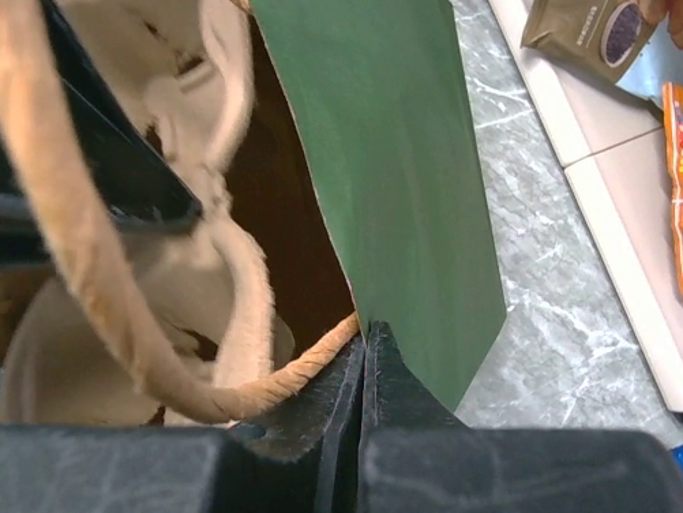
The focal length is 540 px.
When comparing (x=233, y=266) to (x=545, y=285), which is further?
(x=545, y=285)

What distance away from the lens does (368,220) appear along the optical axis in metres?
0.158

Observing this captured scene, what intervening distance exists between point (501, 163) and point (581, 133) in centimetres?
7.1

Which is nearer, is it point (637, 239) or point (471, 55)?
point (637, 239)

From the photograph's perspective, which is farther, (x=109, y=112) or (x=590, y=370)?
(x=590, y=370)

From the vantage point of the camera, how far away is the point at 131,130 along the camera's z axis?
14.5 centimetres

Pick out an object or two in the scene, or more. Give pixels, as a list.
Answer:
- paper bag (391, 148)

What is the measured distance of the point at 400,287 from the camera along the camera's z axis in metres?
0.169

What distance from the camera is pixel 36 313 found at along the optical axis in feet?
0.574

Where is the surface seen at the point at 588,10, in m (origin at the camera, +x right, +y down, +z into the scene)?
(0.199, -0.199, 0.418)

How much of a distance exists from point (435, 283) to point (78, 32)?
0.511 feet

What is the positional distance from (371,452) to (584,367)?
17.99 inches

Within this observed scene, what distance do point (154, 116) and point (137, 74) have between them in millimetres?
17

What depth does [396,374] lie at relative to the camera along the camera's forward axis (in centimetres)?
10.2

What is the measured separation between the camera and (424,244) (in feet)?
0.647

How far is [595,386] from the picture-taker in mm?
433

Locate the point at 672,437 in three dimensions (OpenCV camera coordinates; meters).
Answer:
(0.287, 0.157, 0.436)

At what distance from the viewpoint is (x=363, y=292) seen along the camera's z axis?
145 mm
